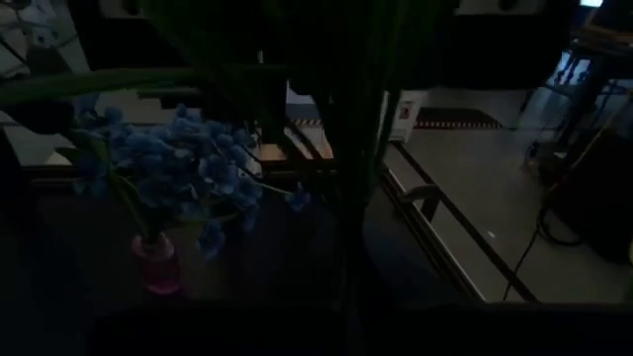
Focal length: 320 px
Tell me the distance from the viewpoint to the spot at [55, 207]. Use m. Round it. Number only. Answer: 0.6
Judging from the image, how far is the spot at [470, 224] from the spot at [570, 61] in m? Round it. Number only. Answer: 2.8
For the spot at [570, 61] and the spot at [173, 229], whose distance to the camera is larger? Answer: spot at [570, 61]
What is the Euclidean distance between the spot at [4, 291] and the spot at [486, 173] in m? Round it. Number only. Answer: 2.8
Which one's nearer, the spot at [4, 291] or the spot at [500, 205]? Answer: spot at [4, 291]
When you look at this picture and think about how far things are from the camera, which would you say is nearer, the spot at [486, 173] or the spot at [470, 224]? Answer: spot at [470, 224]
